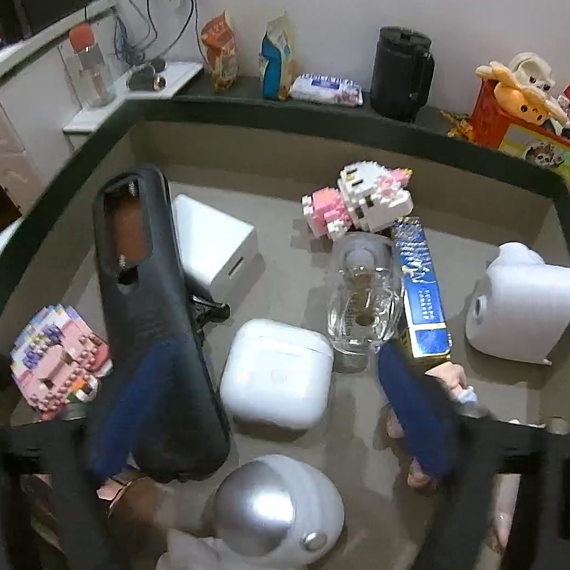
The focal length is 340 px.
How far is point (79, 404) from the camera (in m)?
0.071
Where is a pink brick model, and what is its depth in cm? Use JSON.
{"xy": [368, 198], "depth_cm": 15.7}
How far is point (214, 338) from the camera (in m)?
0.158
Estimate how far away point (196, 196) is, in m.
0.213
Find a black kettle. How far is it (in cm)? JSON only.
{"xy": [405, 62], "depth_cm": 64.8}
